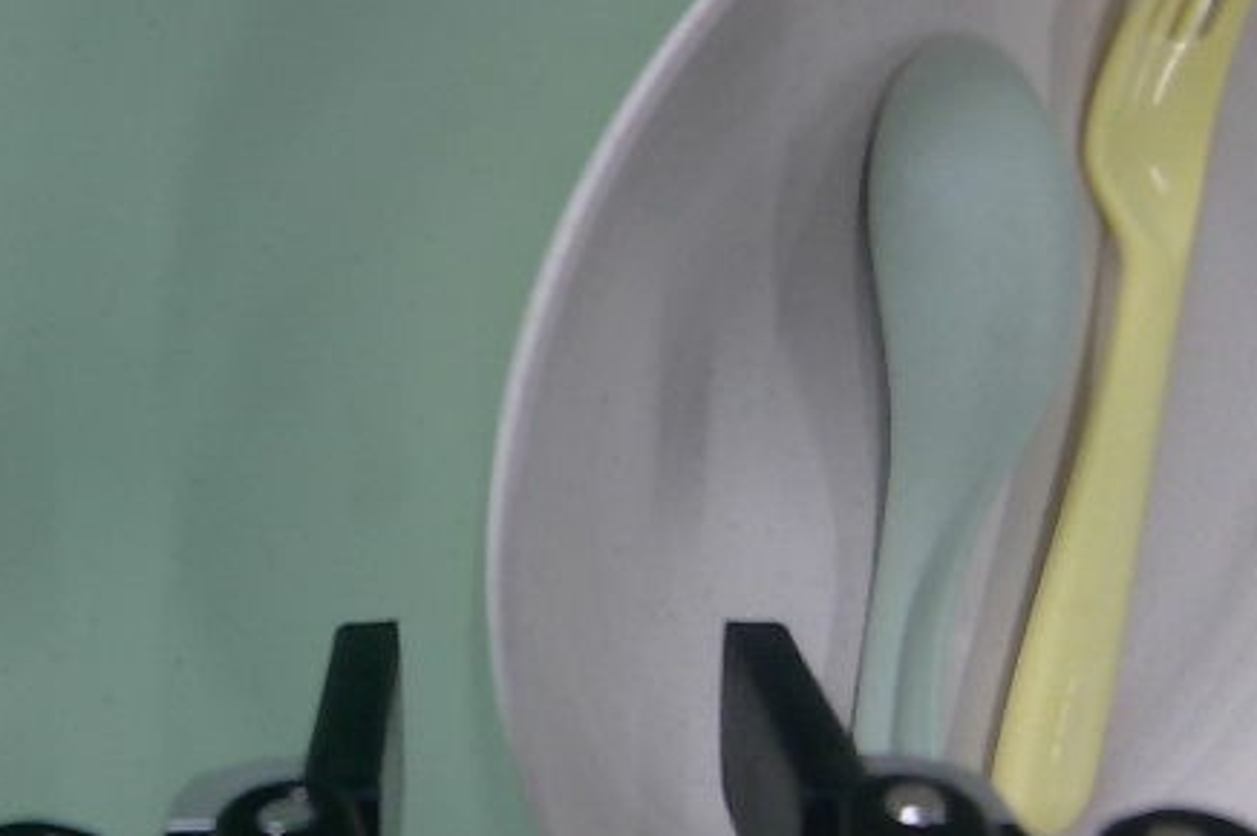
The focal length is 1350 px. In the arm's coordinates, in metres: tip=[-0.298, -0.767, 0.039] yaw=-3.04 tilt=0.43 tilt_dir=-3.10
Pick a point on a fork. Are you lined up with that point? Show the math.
Fork: at (1169, 56)
Spot straight below the gripper: (501, 648)
Gap right in the image ≈ 0.113 m
Gap up in the image ≈ 0.074 m
Image right, in the arm's axes = (cos(yaw), sin(yaw)) = (cos(-3.04), sin(-3.04)) = (-0.995, -0.101)
Image up, in the arm's axes = (-sin(yaw), cos(yaw)) = (0.101, -0.995)
Move = gap right × image right + gap up × image up = 0.113 × (-0.995, -0.101) + 0.074 × (0.101, -0.995) = (-0.105, -0.085) m
New position = tip + move = (-0.298, -0.767) + (-0.105, -0.085) = (-0.403, -0.852) m
Distance to move = √((-0.105)² + (-0.085)²) = 0.135 m
Lined up (within 0.02 m)? 0.135 ≥ 0.02, so no
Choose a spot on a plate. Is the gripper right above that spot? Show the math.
Plate: at (687, 479)
Spot straight below the gripper: (501, 648)
Gap right in the image ≈ 0.033 m
Gap up in the image ≈ 0.017 m
Image right, in the arm's axes = (cos(yaw), sin(yaw)) = (cos(-3.04), sin(-3.04)) = (-0.995, -0.101)
Image up, in the arm's axes = (-sin(yaw), cos(yaw)) = (0.101, -0.995)
Move = gap right × image right + gap up × image up = 0.033 × (-0.995, -0.101) + 0.017 × (0.101, -0.995) = (-0.031, -0.020) m
New position = tip + move = (-0.298, -0.767) + (-0.031, -0.020) = (-0.329, -0.787) m
Distance to move = √((-0.031)² + (-0.020)²) = 0.037 m
Lined up (within 0.02 m)? 0.037 ≥ 0.02, so no
